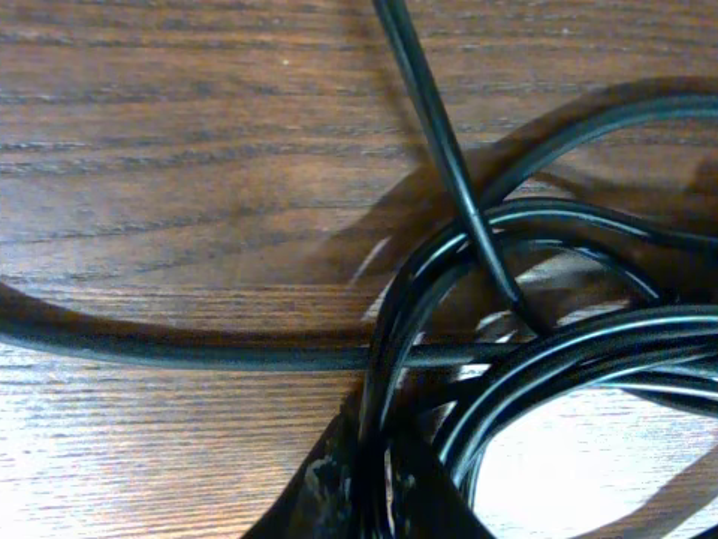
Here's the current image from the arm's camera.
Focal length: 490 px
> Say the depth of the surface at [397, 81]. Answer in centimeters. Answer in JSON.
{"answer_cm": 7.4}
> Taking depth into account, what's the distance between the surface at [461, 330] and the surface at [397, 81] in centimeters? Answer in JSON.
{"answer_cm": 4.6}
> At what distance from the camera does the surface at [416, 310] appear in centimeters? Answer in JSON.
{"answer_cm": 8.4}
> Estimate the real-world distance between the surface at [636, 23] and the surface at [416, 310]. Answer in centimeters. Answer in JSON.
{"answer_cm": 5.9}
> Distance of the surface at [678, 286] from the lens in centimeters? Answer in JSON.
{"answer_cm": 9.7}
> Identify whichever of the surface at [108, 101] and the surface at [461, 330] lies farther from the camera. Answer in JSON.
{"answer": "surface at [461, 330]"}
